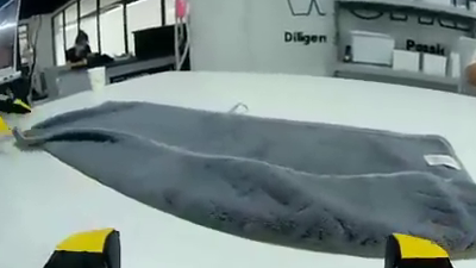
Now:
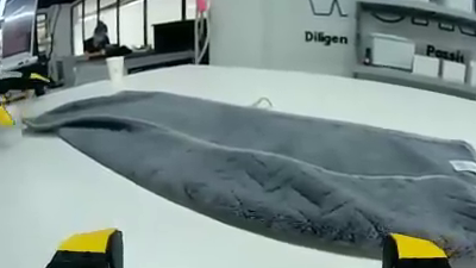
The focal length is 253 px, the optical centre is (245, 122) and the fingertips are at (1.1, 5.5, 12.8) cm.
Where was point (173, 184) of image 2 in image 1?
[155, 192]
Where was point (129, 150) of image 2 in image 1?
[113, 162]
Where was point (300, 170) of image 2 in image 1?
[271, 173]
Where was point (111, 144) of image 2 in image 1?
[96, 157]
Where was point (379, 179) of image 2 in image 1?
[349, 178]
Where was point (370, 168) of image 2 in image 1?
[341, 167]
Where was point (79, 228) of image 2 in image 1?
[74, 230]
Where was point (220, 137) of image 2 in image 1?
[199, 145]
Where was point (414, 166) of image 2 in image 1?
[386, 163]
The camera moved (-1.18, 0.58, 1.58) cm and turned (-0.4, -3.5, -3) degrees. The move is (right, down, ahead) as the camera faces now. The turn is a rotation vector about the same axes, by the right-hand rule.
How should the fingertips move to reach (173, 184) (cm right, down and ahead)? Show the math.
Same point in image 1: (155, 192)
Lens distortion: small
Corrected for the turn = (155, 192) rotated by (0.4, 3.5, 3) degrees = (169, 184)
Shift in x = 169 - 173 = -4 px, too small to triangulate
Depth by eye ≈ 21.2 cm
Right of the camera ≈ -6.4 cm
Down from the camera ≈ 5.5 cm
From the fingertips = (right, down, depth) - fingertips = (-6.4, 5.5, 21.2) - (1.1, 5.5, 12.8) = (-7.5, 0.0, 8.4) cm
Between the fingers? no
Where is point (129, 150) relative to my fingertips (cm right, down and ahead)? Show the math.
Same point in image 1: (113, 162)
Lens distortion: too large to triangulate
Depth by eye ≈ 26.9 cm
Right of the camera ≈ -13.5 cm
Down from the camera ≈ 3.3 cm
From the fingertips = (right, down, depth) - fingertips = (-13.5, 3.3, 26.9) - (1.1, 5.5, 12.8) = (-14.6, -2.2, 14.1) cm
Between the fingers? no
